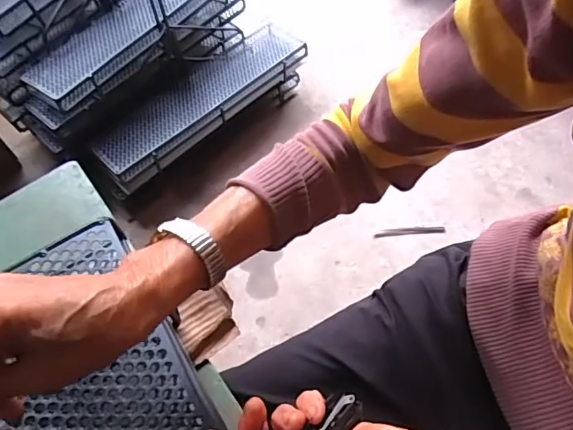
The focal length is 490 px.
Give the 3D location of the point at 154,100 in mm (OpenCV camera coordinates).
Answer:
(-340, -297, 1271)

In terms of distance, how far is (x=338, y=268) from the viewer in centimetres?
114.8

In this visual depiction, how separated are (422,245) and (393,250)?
71 mm

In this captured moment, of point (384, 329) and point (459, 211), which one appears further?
point (459, 211)

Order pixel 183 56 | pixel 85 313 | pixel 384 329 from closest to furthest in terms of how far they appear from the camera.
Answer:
pixel 85 313 → pixel 384 329 → pixel 183 56

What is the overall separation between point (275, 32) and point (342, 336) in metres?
1.105

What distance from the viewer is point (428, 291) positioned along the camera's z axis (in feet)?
1.698

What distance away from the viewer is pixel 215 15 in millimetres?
1361

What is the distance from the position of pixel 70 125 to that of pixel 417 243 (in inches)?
33.93

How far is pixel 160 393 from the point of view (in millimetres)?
366

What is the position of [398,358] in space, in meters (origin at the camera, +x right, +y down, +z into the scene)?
(0.112, 0.143, 0.491)

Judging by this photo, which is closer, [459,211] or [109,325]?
[109,325]

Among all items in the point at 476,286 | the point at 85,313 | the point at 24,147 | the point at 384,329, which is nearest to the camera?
the point at 85,313

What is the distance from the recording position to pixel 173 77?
1.296 meters

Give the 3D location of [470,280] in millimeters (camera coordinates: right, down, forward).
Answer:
(178, 63, 475)

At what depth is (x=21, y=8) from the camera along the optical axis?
1149 mm

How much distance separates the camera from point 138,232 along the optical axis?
126.2 centimetres

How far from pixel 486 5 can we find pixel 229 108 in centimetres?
107.4

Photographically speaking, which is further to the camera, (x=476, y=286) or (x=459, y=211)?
(x=459, y=211)

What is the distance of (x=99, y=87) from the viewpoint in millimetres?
1129

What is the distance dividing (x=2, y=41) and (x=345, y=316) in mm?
1071

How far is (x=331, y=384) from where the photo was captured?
1.676 feet

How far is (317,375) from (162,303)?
0.262m
